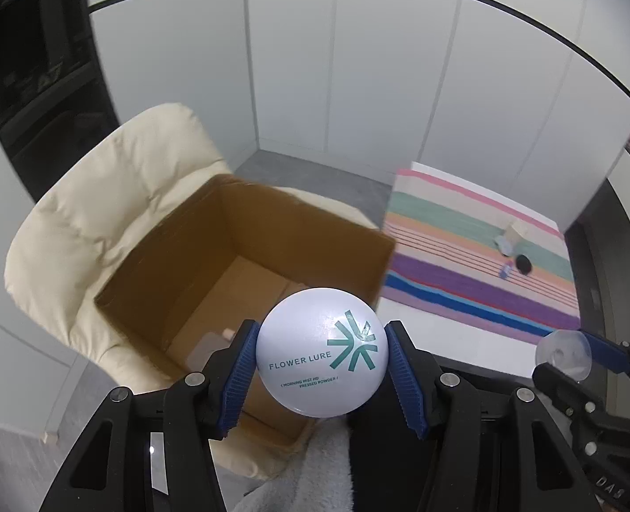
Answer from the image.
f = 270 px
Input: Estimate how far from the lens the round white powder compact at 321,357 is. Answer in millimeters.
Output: about 101 millimetres
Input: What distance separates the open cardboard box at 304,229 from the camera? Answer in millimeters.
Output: about 396 millimetres
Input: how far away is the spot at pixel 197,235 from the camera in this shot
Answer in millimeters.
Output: about 417 millimetres
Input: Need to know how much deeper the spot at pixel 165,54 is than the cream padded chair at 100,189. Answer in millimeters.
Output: about 280 millimetres
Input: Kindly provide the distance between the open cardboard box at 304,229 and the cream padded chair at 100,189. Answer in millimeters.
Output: about 372 millimetres
